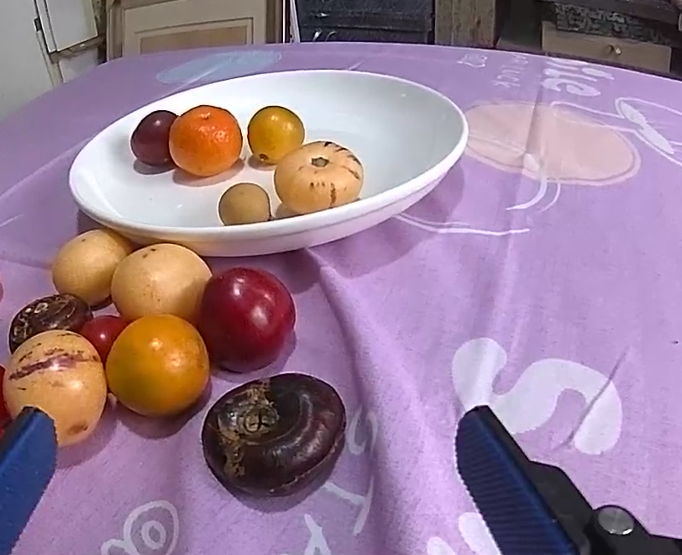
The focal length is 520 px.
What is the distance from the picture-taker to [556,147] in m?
0.365

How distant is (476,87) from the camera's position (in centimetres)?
48.0

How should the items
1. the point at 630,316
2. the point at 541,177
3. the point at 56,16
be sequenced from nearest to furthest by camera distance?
the point at 630,316
the point at 541,177
the point at 56,16

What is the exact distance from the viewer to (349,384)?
0.644 feet

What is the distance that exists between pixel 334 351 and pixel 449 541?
0.093 m

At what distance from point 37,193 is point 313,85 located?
246 mm

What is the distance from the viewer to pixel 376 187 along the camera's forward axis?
310 millimetres

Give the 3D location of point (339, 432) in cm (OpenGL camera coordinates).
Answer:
(0.1, -5.1, -16.6)

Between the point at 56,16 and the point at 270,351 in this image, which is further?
the point at 56,16

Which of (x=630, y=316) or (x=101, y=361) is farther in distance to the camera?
(x=630, y=316)

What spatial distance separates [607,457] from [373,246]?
15.8cm

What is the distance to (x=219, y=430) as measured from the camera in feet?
0.533

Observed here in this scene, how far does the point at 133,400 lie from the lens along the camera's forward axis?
0.172 m

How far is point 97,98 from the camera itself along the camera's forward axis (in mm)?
562

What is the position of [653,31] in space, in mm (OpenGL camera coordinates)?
(799, 586, -1002)

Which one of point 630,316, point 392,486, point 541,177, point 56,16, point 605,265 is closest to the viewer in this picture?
point 392,486

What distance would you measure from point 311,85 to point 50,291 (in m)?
0.270

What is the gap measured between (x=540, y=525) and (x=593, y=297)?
0.597ft

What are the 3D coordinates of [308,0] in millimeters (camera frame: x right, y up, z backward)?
(-67, 783, -1319)

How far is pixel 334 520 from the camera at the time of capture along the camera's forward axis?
15.4cm

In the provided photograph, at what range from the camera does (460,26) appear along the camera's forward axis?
1.240m

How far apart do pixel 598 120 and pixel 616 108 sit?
0.055 meters
